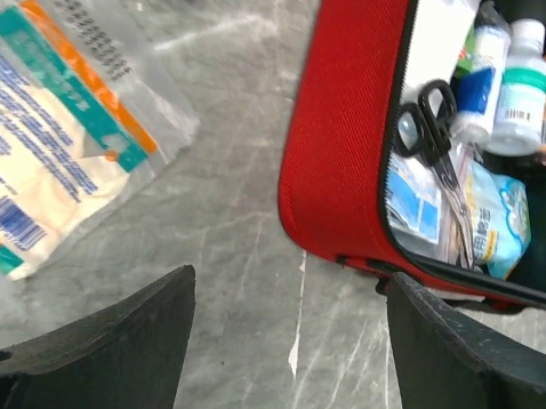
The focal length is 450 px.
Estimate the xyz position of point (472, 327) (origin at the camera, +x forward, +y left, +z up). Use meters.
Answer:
(0.091, -0.043, -0.026)

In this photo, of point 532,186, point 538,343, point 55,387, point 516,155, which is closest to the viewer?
point 55,387

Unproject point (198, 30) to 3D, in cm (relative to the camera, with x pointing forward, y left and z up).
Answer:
(24.1, 3.9, 9.1)

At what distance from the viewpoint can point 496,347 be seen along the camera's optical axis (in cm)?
8.0

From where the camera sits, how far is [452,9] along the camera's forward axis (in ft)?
0.951

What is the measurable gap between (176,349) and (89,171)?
0.111 m

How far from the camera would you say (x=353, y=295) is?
29.5 centimetres

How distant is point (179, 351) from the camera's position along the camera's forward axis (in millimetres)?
134

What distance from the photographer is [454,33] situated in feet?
0.963

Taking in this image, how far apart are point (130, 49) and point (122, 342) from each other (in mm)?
163

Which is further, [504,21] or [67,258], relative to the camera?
[504,21]

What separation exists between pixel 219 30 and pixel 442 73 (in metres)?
0.149

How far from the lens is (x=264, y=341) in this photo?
0.260 metres

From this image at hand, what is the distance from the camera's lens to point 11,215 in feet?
0.618

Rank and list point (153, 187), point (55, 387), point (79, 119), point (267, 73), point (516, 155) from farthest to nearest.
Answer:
point (516, 155) → point (267, 73) → point (153, 187) → point (79, 119) → point (55, 387)

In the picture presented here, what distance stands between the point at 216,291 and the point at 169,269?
0.029m

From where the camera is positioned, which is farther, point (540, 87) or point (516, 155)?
point (516, 155)

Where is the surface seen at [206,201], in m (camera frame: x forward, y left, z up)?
(0.242, 0.035, 0.001)

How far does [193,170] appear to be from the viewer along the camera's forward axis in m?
0.239

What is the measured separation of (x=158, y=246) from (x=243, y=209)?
0.051 m

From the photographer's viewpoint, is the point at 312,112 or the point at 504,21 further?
the point at 504,21

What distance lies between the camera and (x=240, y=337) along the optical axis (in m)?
0.252

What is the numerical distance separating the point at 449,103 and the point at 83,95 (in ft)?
0.722
